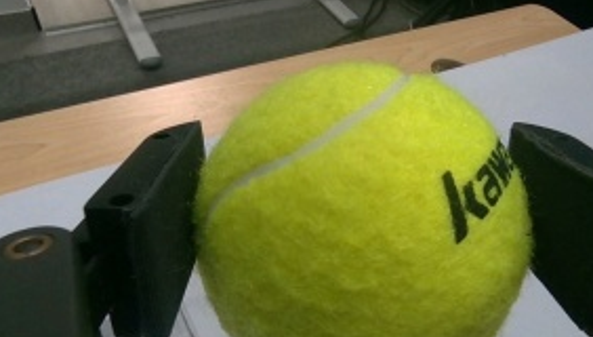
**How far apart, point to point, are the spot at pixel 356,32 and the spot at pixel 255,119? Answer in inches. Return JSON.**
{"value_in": 74.4}

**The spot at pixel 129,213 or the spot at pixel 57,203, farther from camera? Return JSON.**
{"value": "spot at pixel 57,203"}

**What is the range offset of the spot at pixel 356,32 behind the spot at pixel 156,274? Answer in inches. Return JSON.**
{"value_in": 70.4}

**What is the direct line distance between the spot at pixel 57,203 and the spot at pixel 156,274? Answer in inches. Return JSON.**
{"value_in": 10.6}

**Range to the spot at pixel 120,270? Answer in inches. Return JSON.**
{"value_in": 3.0}

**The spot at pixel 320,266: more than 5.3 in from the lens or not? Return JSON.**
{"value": false}

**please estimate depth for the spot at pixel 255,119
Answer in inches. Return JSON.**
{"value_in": 2.9}

